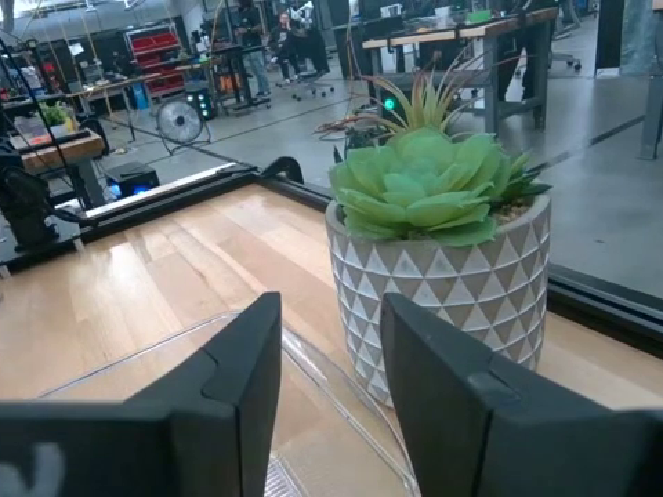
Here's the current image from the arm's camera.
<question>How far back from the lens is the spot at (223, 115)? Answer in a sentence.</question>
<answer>The camera is separated from the spot at (223, 115) by 4.4 meters.</answer>
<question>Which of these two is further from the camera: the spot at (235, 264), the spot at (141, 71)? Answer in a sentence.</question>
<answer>Comparing the spot at (141, 71) and the spot at (235, 264), the more distant object is the spot at (141, 71).</answer>
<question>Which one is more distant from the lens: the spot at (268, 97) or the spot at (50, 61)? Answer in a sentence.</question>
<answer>Of the spot at (268, 97) and the spot at (50, 61), the camera is farther from the spot at (268, 97).</answer>
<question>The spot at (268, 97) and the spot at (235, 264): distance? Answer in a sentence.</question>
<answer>Measured point to point, the spot at (268, 97) and the spot at (235, 264) are 4.3 meters apart.</answer>
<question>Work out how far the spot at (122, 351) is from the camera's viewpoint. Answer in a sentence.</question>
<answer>In this image, the depth of the spot at (122, 351) is roughly 0.4 meters.</answer>
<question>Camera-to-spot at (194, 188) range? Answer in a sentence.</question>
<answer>Along the camera's viewing axis, the spot at (194, 188) is 0.8 meters out.</answer>
